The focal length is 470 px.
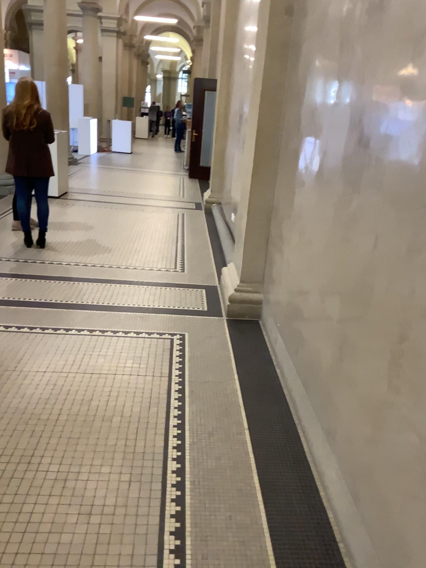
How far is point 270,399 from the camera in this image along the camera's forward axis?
2.66 metres

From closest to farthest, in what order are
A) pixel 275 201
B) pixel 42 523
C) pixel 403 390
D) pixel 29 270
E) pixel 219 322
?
pixel 403 390 < pixel 42 523 < pixel 275 201 < pixel 219 322 < pixel 29 270

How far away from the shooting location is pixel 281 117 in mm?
3172

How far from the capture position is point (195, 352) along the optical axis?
3119mm

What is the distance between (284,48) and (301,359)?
6.62 feet

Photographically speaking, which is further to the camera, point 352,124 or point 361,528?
point 352,124

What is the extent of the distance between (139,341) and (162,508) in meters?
1.45

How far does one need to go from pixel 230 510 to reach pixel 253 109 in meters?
2.58

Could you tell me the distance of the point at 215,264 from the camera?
4812mm

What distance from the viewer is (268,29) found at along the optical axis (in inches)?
124

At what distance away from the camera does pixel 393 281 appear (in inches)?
59.2

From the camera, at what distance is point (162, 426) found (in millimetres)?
2357

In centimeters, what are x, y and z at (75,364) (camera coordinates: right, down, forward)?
(-84, 49, 285)

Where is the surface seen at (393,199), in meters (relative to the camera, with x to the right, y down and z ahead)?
(0.58, -0.27, 1.53)

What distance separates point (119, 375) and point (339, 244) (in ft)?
4.94

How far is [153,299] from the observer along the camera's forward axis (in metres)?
3.90

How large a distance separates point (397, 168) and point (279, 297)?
5.48ft

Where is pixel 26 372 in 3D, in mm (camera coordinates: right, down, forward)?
(-1083, 523, 2719)

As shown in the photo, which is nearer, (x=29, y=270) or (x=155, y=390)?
(x=155, y=390)

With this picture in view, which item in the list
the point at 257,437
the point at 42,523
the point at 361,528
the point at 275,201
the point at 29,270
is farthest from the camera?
the point at 29,270

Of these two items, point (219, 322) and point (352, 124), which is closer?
point (352, 124)

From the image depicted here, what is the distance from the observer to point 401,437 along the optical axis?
53.9 inches

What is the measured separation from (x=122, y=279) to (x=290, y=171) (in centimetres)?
199
